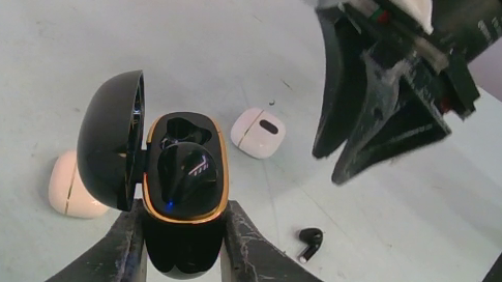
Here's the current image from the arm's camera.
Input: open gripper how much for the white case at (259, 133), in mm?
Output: Somewhere near 44mm.
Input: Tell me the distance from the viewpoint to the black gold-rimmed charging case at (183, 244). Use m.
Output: 0.113m from the camera.
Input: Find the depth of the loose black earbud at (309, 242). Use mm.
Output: Approximately 350mm.
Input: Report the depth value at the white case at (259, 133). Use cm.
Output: Maybe 39.6cm.
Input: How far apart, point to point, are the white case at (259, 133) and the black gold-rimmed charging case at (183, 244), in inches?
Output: Approximately 11.5in.
